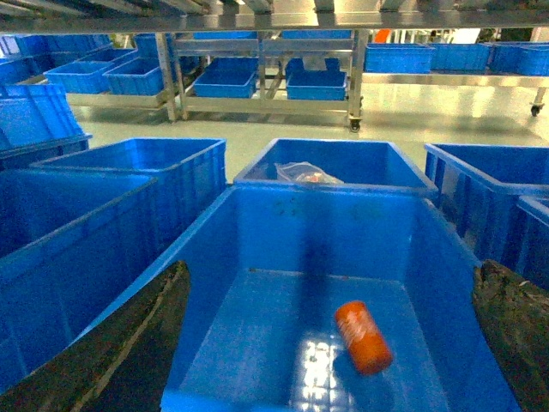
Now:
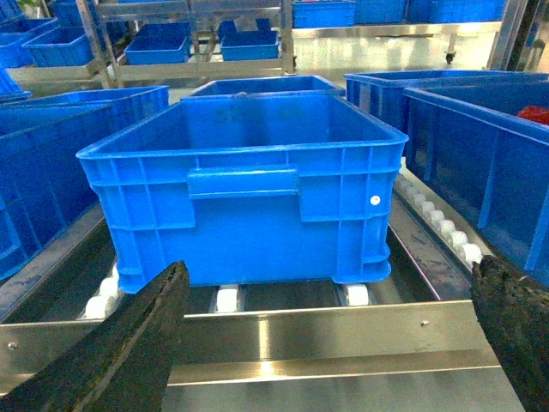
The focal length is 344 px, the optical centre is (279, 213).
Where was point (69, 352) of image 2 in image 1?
on the gripper
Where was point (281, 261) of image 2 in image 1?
out of view
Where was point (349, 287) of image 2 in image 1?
out of view
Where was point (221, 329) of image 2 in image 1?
out of view
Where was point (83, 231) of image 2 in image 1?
hidden
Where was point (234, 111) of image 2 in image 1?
[295, 204]
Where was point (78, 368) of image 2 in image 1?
on the gripper
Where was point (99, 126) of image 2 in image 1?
[138, 208]
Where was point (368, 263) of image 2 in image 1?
out of view
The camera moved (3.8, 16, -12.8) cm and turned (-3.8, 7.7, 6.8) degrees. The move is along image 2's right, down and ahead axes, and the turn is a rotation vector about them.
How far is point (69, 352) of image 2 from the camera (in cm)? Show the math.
In image 1: it moves with the camera, so can't triangulate
Depth by eye ≈ 6.9 cm
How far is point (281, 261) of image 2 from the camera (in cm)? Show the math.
In image 1: out of view, so can't triangulate
Depth by eye ≈ 37.7 cm
